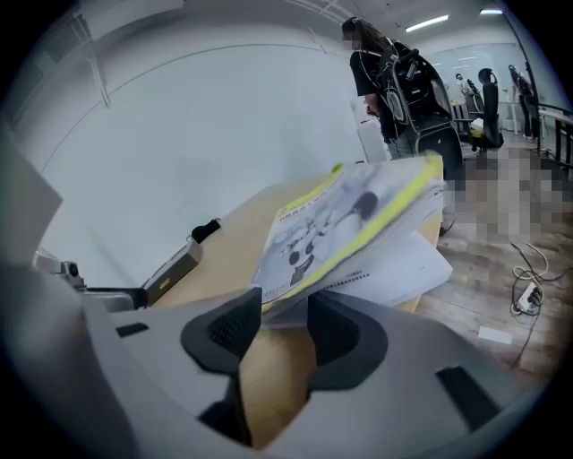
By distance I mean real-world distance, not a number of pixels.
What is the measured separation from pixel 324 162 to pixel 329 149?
0.180 metres

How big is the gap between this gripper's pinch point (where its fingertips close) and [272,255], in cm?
5.7

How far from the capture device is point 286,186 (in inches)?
24.46

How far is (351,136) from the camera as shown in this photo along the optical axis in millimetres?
1457

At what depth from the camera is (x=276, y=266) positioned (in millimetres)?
142

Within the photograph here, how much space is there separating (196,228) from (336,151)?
153.6cm

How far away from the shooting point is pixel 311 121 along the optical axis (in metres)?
1.137

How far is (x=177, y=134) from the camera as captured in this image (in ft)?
2.114

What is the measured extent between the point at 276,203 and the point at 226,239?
0.691 ft

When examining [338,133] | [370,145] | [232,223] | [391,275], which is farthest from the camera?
[370,145]

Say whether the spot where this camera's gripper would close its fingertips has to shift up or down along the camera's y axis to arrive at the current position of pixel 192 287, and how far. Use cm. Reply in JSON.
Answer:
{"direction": "down", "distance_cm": 8.7}

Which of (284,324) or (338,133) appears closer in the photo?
(284,324)

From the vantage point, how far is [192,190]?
2.533 ft

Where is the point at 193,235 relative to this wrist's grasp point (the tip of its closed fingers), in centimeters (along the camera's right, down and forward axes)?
(-58.9, 0.9, 66.1)

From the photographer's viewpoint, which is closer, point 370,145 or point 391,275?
point 391,275

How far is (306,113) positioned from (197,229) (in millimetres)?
1406

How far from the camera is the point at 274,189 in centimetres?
71.8

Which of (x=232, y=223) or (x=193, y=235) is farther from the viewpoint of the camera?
(x=193, y=235)

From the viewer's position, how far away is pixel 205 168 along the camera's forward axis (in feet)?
2.582

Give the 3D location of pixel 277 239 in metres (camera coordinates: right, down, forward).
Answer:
(-0.012, 0.019, 0.183)

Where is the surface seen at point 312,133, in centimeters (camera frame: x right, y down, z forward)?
(25.9, -91.3, 116.8)

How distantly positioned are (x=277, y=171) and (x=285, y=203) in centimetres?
74.9

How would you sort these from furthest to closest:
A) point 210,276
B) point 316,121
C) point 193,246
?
1. point 316,121
2. point 193,246
3. point 210,276

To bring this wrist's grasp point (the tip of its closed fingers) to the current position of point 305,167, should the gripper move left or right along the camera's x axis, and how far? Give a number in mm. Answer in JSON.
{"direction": "right", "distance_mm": 184}

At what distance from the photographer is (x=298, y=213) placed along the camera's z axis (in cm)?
21.6

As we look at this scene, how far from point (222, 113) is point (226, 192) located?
596 millimetres

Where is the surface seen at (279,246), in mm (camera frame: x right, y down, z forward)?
(-9, 25, 167)
